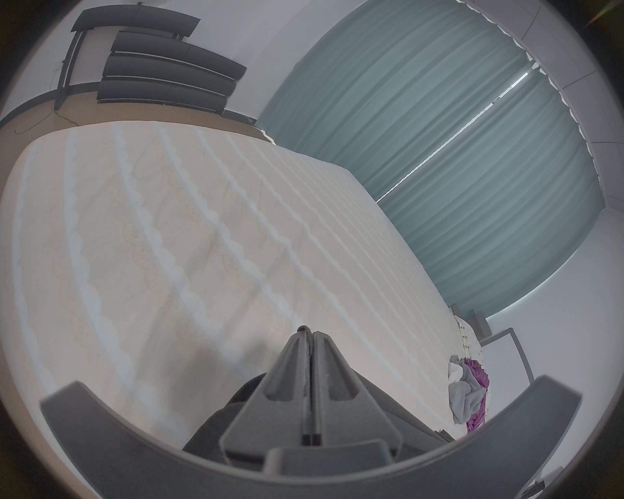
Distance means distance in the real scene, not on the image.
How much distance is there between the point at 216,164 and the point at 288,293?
0.25 metres

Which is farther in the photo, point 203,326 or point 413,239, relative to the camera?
point 413,239

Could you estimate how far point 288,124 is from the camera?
158.5 cm

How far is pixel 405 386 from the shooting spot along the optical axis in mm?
256

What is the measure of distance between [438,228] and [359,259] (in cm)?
128.4

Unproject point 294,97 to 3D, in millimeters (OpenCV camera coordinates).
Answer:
(-185, -1665, 1444)

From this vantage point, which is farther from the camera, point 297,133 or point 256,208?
point 297,133

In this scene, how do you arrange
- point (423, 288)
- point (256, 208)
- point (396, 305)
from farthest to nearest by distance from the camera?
point (423, 288), point (396, 305), point (256, 208)

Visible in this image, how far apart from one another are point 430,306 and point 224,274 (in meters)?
0.83

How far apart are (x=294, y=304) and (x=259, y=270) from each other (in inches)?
2.35

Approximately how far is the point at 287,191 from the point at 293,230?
11.6cm

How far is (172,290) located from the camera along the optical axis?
0.12 m

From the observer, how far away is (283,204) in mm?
315

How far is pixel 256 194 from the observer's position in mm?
278

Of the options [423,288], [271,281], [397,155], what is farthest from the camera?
[397,155]

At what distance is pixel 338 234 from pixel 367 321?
0.21 m

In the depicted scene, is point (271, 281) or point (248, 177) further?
point (248, 177)

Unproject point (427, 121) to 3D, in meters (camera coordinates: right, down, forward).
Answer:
(0.931, -1.036, 0.983)

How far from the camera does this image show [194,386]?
3.60 inches

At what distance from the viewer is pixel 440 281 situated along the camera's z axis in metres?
1.33

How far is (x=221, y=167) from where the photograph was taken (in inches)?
10.08

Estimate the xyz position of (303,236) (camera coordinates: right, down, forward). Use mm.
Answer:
(-15, -25, 299)

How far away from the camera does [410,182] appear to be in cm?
122.4
